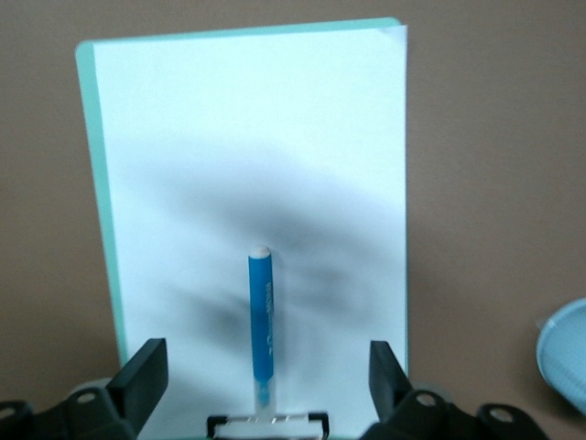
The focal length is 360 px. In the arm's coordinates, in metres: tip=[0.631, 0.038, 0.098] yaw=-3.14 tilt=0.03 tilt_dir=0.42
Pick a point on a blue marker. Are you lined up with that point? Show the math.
Blue marker: at (261, 315)
Spot straight below the gripper: (283, 285)
Offset right in the image: about -0.015 m
Offset up in the image: about -0.018 m
Image right, in the arm's axes = (cos(yaw), sin(yaw)) = (cos(-3.14), sin(-3.14)) = (-1.000, -0.002)
Image up, in the arm's axes = (-sin(yaw), cos(yaw)) = (0.002, -1.000)
Move = offset right * image right + offset up * image up = -0.015 * (-1.000, -0.002) + (-0.018) * (0.002, -1.000) = (0.015, 0.018) m
New position = tip + move = (0.631, 0.038) + (0.015, 0.018) = (0.646, 0.056) m
Distance to move = sqrt(0.015^2 + 0.018^2) = 0.023 m
Lined up (within 0.02 m)? 0.023 >= 0.02, so no
